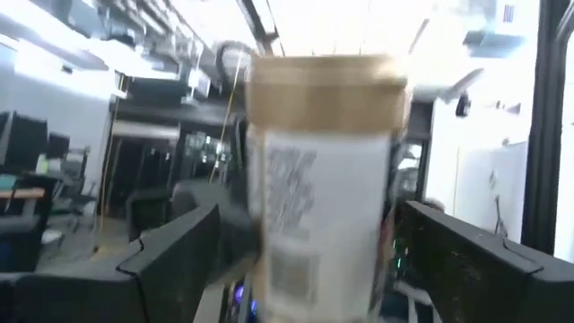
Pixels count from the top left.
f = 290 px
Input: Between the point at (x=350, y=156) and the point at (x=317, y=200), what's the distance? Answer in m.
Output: 0.02 meters
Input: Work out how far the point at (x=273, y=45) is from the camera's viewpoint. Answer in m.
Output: 2.13 meters
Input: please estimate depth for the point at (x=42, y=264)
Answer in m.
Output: 3.22 meters
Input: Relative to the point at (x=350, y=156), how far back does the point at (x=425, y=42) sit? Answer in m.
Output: 3.03 meters
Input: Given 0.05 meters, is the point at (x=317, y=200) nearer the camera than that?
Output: no
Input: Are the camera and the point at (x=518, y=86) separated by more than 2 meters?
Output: yes
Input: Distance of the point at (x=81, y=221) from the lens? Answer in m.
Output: 4.47 meters
